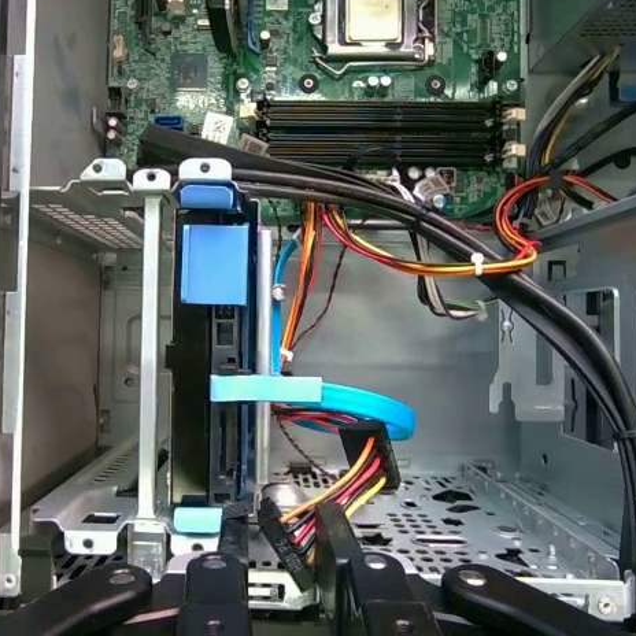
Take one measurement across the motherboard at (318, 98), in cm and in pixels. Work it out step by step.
Actual size ~ 24.2 cm
Opposite edges: (108, 98), (520, 98)
Apparent size = 520 - 108 = 412 px
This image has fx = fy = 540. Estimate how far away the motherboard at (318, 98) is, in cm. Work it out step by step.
Depth = focal length * actual size / apparent size = 540 * 24.2 / 412 = 31.7 cm
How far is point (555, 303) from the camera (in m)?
0.218
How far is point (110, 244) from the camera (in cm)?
30.5
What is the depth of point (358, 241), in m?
0.251
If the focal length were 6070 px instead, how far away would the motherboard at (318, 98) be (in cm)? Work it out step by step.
Depth = focal length * actual size / apparent size = 6070 * 24.2 / 412 = 356.5 cm
